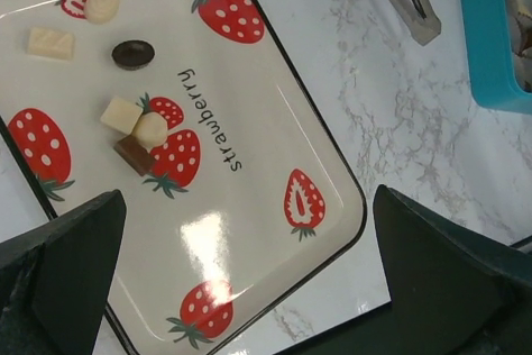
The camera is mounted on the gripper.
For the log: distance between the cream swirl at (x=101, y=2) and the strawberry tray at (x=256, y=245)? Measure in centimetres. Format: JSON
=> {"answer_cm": 26.1}
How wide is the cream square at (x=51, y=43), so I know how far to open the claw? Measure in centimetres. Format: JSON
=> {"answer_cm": 2.4}
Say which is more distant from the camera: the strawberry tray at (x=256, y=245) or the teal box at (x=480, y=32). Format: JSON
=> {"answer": "teal box"}
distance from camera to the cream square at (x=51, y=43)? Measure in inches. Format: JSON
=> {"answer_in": 14.4}
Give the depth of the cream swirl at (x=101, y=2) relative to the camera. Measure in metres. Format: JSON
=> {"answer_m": 0.388}
